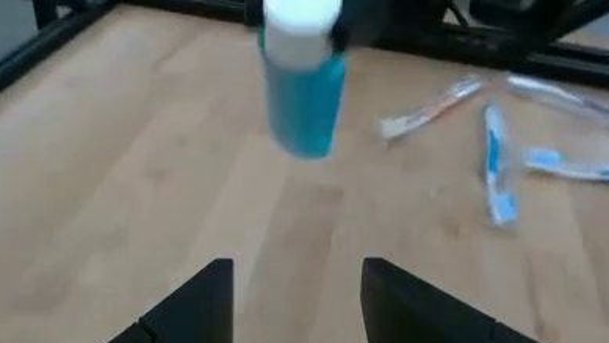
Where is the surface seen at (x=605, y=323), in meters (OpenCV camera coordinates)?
(0.195, 0.100, 0.350)

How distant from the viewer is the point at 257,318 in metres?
0.314

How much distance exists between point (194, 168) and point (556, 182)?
31.4 centimetres

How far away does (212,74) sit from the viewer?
54.5 cm

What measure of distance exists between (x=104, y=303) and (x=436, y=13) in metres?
0.250

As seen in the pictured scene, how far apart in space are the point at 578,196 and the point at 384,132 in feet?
0.561

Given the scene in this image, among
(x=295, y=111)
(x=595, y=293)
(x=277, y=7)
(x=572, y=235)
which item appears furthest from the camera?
(x=572, y=235)

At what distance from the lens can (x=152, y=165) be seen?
1.361 feet

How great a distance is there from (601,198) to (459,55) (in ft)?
0.794

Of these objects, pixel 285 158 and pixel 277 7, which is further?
pixel 285 158

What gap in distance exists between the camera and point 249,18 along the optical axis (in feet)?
0.505

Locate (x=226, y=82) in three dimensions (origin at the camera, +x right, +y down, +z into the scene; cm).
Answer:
(-8.4, -9.4, 53.6)

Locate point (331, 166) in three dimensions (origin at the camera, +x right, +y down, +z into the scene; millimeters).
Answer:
(21, -4, 443)

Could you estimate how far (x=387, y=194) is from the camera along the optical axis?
42.4cm

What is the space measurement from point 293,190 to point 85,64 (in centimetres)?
28.8

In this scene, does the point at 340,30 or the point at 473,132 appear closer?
the point at 340,30

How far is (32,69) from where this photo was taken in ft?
1.674

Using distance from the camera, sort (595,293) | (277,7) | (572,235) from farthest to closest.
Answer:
(572,235) → (595,293) → (277,7)

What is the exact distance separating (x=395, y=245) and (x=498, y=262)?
2.93 inches

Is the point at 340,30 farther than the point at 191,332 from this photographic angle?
Yes

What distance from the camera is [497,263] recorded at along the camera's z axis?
380 mm

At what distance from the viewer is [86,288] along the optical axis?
0.312 m

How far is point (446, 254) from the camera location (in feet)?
1.247
